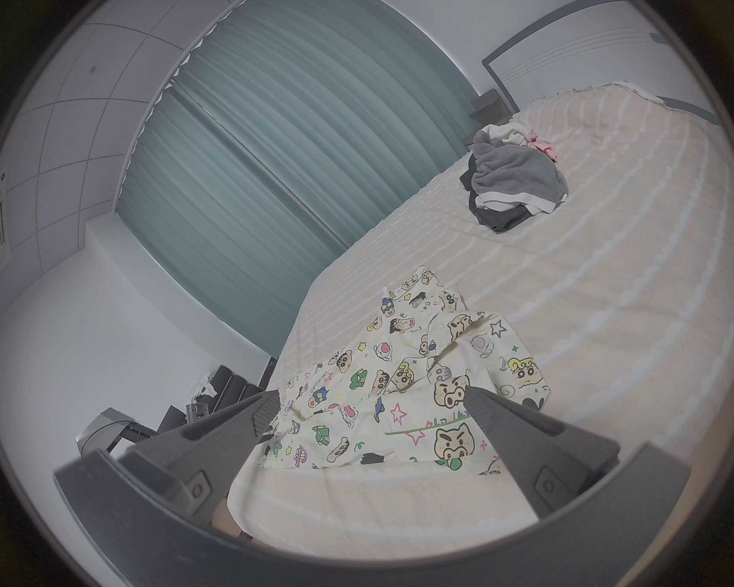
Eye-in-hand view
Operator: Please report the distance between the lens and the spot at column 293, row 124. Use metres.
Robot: 1.130 metres
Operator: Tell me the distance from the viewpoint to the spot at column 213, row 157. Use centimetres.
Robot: 118.4 centimetres
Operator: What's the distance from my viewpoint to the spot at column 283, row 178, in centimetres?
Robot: 133.6 centimetres
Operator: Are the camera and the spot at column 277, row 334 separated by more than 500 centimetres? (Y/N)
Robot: N
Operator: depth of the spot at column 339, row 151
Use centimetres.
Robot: 125.7 centimetres
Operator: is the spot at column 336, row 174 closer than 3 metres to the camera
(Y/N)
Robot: Y
